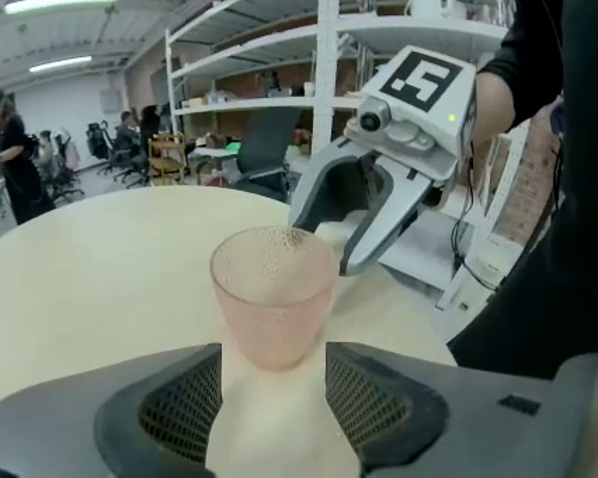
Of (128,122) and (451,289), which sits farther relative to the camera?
(128,122)

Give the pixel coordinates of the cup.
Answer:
(273, 297)

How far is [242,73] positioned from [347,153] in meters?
2.706

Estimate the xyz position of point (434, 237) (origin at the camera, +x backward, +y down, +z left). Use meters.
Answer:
(-1.520, -0.012, -1.049)

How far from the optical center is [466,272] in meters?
1.045

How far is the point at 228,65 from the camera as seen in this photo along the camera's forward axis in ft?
5.531

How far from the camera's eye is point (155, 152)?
2291mm

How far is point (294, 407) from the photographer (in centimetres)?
13.8

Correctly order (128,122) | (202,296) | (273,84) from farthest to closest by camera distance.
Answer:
(128,122) → (273,84) → (202,296)

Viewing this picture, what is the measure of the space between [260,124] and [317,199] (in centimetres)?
140.6

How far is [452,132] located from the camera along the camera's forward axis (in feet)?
0.401

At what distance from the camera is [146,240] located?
312mm

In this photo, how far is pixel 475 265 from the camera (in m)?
1.003

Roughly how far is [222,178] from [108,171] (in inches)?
165.03

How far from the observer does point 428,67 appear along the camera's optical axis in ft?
0.423

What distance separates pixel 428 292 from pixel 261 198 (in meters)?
1.340

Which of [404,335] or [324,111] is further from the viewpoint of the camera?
[324,111]

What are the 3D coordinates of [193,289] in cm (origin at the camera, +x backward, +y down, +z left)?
(-23.2, 6.1, 12.7)
